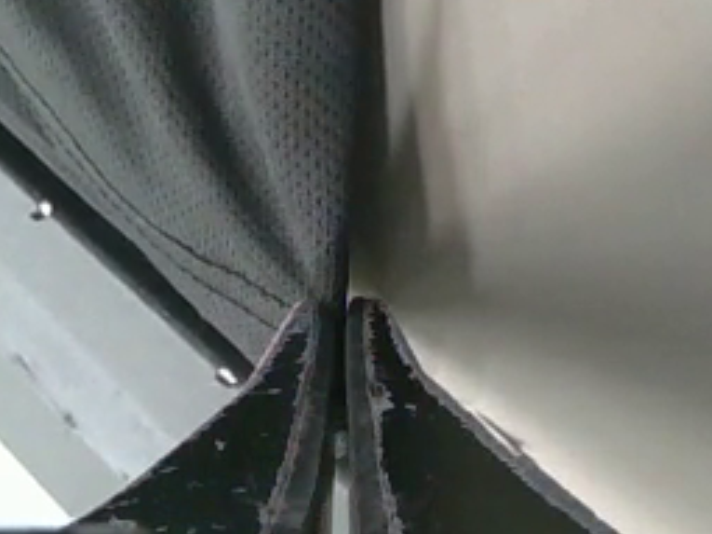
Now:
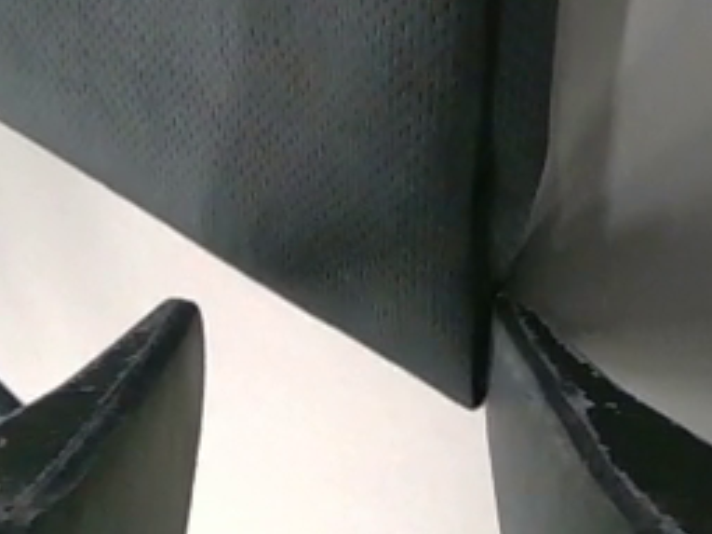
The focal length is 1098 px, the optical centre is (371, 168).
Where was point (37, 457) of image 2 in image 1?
on the gripper
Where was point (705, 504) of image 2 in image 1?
on the gripper
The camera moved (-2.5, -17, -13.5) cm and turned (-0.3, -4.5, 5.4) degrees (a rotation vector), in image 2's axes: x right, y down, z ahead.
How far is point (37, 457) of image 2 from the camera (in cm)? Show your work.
Match in image 1: it moves with the camera, so can't triangulate
Estimated depth ≈ 9.0 cm
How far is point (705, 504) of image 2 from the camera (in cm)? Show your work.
Match in image 1: it moves with the camera, so can't triangulate
Estimated depth ≈ 8.2 cm
